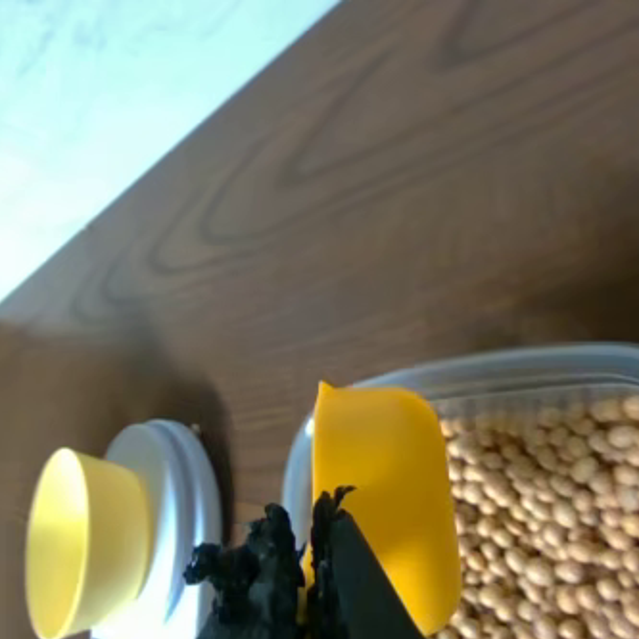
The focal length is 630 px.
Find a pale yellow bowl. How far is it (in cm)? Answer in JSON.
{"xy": [89, 519], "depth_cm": 36.0}
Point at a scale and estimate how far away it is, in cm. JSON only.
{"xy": [144, 636], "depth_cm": 40.9}
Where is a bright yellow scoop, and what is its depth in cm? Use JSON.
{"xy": [378, 444], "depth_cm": 13.8}
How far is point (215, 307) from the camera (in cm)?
46.3
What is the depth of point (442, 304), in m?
0.292
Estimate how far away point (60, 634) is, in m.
0.363
